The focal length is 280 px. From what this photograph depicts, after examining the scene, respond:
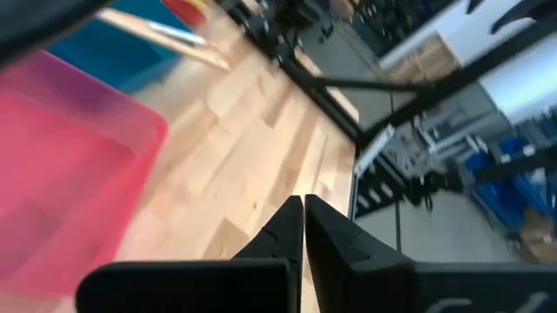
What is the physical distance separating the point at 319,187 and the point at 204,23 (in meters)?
0.40

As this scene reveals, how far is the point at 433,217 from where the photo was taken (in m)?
3.38

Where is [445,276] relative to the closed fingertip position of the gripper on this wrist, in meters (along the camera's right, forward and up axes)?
(0.011, -0.074, 0.004)

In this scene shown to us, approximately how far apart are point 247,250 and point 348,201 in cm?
57.9

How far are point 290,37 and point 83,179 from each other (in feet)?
1.83

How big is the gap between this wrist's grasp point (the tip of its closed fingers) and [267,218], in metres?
0.33

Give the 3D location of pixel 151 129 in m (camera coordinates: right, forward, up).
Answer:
(-0.147, 0.322, 0.035)

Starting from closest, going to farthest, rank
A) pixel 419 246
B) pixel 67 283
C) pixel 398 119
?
pixel 67 283, pixel 398 119, pixel 419 246

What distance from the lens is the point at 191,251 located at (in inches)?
13.00

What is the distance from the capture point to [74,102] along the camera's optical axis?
11.52 inches

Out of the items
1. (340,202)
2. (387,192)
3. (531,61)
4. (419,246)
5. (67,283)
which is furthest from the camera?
(531,61)

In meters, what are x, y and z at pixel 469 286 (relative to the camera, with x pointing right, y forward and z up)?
(0.025, 0.036, -0.017)

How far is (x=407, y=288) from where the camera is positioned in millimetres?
38

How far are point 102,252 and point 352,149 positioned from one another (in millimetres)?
622

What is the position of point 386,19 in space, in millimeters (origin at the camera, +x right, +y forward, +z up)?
(762, 2002, 1001)

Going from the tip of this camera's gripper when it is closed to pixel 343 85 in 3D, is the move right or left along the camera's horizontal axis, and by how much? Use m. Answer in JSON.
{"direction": "right", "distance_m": 0.145}

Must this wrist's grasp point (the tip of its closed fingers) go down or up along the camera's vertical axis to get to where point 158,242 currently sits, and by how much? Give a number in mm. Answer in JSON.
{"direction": "down", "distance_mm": 73}

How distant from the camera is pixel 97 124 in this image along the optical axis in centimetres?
31.6

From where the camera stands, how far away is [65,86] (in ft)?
0.92

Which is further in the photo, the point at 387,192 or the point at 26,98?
the point at 387,192

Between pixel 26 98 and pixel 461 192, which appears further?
pixel 461 192

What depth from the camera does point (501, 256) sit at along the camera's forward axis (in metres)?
4.38

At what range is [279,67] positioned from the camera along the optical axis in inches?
27.71

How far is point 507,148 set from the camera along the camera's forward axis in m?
3.72

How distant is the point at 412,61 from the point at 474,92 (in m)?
1.79

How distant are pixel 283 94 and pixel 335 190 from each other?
24.9 centimetres

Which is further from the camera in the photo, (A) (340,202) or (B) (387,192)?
(B) (387,192)
